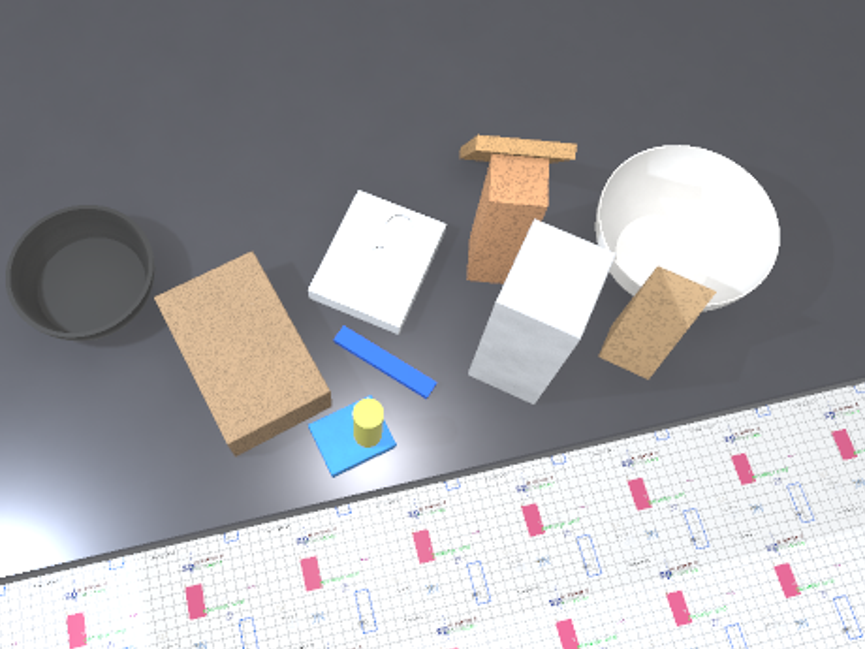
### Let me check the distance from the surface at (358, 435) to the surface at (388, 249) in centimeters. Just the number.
18.6

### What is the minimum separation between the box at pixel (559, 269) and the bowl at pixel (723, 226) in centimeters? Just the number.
4.6

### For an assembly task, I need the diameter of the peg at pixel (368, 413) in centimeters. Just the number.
2.4

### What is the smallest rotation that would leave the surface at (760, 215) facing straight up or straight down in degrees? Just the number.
78

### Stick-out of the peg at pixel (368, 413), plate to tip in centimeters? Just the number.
6.6

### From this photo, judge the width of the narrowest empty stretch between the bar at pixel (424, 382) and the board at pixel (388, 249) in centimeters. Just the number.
1.5

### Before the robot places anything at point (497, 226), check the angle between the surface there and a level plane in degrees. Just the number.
90

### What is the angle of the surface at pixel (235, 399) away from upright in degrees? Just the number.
90

